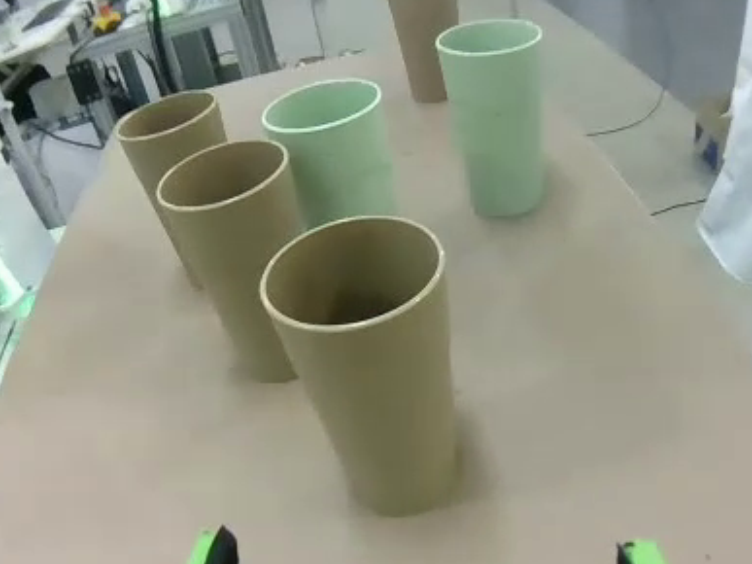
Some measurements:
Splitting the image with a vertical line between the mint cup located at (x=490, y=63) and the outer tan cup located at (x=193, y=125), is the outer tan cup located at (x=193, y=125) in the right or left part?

left

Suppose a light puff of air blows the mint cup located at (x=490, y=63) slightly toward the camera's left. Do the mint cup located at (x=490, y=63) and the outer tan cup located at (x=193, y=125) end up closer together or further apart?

closer together

